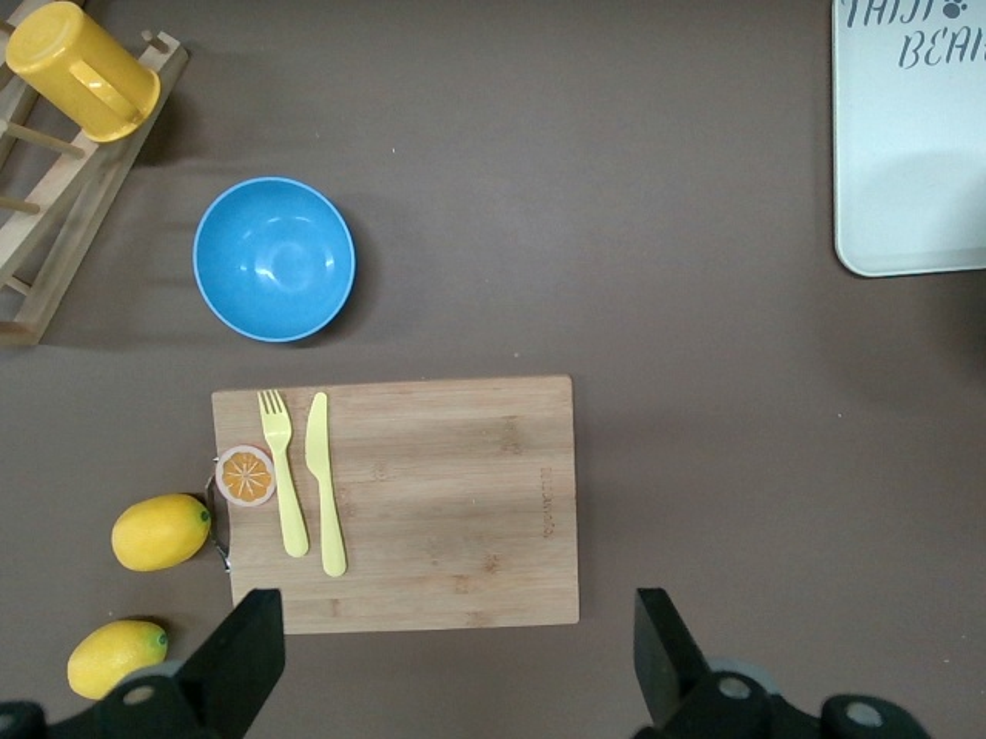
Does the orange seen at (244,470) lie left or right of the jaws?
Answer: Confirmed: left.
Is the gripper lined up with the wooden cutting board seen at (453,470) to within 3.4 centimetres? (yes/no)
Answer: no
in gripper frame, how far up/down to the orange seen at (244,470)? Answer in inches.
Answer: In the gripper's frame, the vertical correction needed to align with the orange seen at (244,470) is 2.3 inches down.
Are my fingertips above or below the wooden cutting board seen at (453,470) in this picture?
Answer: The fingertips appear below the wooden cutting board seen at (453,470) in the picture.
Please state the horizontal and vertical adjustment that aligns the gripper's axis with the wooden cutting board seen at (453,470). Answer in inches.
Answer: You'd move 1.2 inches to the left and 2.3 inches down.
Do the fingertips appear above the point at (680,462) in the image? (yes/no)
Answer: No.
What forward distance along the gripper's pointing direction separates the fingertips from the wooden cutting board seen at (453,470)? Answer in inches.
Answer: About 15.1 inches, forward only.
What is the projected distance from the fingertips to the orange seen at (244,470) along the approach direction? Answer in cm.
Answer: Something like 37.9 centimetres.
